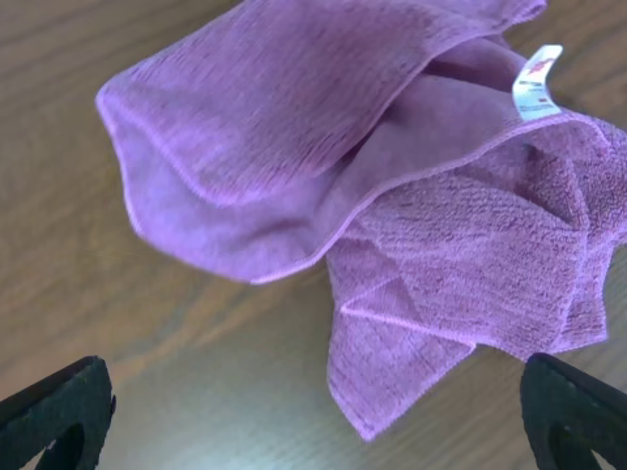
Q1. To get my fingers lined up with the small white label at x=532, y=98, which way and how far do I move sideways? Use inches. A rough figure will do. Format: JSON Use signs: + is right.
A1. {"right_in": 4}

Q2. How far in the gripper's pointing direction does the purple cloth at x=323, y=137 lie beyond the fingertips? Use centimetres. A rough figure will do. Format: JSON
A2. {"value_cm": 17}

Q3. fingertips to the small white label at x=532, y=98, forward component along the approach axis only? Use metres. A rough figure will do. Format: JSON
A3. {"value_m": 0.15}

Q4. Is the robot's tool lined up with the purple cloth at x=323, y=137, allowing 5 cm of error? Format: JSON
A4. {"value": true}

